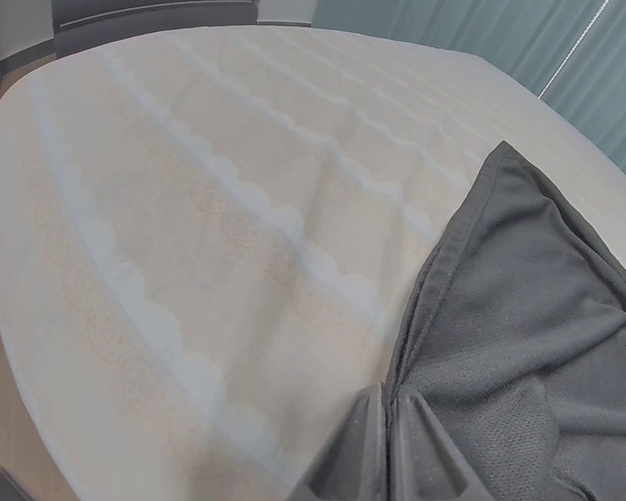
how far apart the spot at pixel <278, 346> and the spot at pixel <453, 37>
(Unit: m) About 1.776 metres.
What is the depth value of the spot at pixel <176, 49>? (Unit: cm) Somewhere near 26.1 centimetres.
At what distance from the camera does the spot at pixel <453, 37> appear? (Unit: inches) Approximately 45.8 inches.
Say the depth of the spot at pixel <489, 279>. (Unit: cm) The depth is 14.5 centimetres.
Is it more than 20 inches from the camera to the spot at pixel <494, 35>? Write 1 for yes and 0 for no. 1
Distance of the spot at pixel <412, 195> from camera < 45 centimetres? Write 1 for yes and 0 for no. 1
